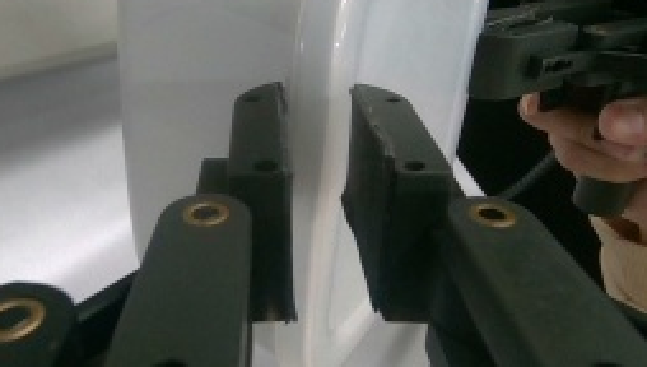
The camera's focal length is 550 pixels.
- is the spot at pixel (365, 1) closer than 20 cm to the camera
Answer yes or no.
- Yes.
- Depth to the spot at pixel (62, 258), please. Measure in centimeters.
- Approx. 26.5 cm.
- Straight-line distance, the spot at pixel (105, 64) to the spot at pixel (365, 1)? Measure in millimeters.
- Approx. 264 mm.
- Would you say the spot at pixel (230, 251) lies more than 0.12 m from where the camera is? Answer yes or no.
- No.
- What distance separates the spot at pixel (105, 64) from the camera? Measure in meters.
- Approx. 0.335 m.
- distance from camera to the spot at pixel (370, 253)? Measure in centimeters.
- Approx. 9.2 cm.
